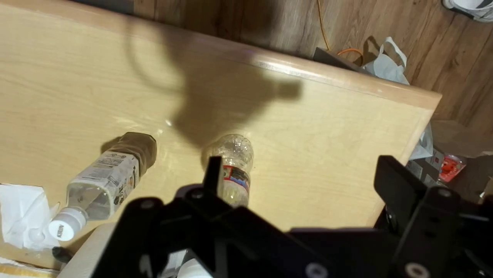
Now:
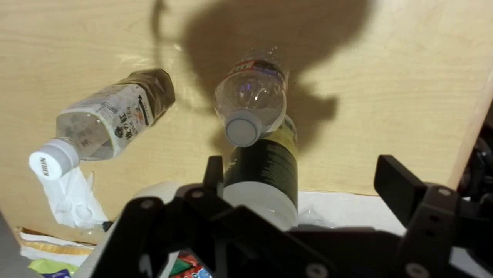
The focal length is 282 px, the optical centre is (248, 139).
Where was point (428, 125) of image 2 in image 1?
[343, 214]
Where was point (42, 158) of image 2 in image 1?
[61, 225]
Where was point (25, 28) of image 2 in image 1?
[34, 77]
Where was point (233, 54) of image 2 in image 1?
[212, 138]
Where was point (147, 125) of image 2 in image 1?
[134, 188]
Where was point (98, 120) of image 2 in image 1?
[105, 193]
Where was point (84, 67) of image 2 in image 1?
[80, 118]
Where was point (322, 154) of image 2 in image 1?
hidden
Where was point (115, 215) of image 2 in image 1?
[70, 243]
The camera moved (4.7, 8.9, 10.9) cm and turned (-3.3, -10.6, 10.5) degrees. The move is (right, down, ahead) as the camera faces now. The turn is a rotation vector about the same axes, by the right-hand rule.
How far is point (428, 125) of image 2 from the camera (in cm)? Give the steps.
Same point in image 1: (343, 214)
Lens distortion: small
With the camera's turn undone = (343, 214) rotated by (3.3, 10.6, -10.5) degrees = (416, 178)
Disparity in y = 178 − 125 = 53 px
Pixels from centre = 178 − 139 = 39 px
Depth = (focal length × move down − pixels from centre × move ahead) / disparity = (282 × 8.9 − 39 × 10.9) / 53 = (2509.8 − 425.1) / 53 = 2084.7 / 53 = 39.3 cm
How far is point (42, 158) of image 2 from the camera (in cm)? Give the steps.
Same point in image 1: (61, 225)
Lens distortion: small
With the camera's turn undone = (61, 225) rotated by (3.3, 10.6, -10.5) degrees = (146, 225)
Disparity in x = 146 − 42 = 104 px
Pixels from centre = 146 − 248 = -102 px
Depth = (focal length × move right − pixels from centre × move ahead) / disparity = (282 × 4.7 − (-102) × 10.9) / 104 = (1325.4 − (-1111.8)) / 104 = 2437.2 / 104 = 23.4 cm
